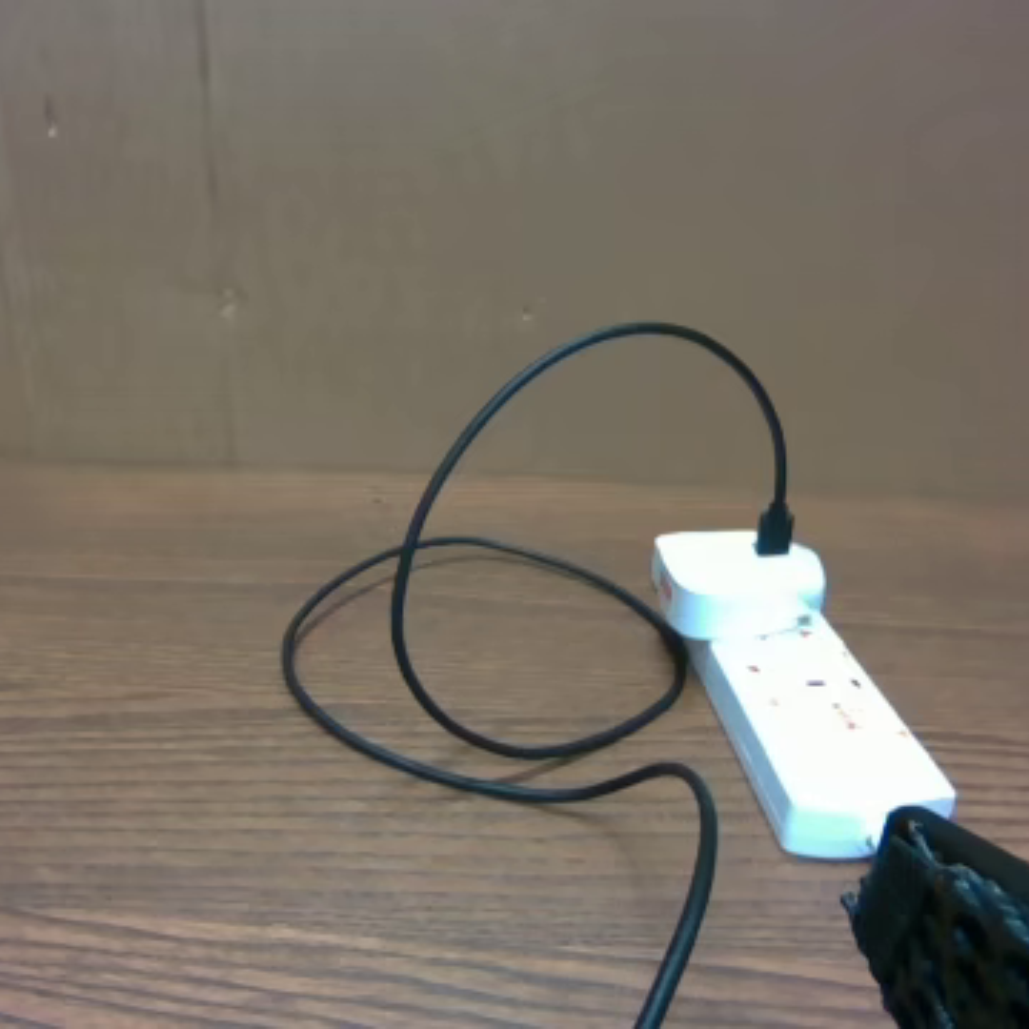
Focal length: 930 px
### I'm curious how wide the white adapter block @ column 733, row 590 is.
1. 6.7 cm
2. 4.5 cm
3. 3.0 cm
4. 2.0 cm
2

